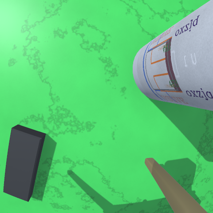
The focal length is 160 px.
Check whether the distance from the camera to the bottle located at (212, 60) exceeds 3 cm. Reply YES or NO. YES
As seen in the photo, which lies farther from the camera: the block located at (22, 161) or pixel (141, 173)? pixel (141, 173)
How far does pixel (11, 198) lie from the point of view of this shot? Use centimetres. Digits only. 16.8
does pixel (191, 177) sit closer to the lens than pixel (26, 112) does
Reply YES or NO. NO
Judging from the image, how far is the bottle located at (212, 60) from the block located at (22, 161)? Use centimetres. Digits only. 17.3
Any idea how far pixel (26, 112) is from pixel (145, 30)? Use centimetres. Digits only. 15.9
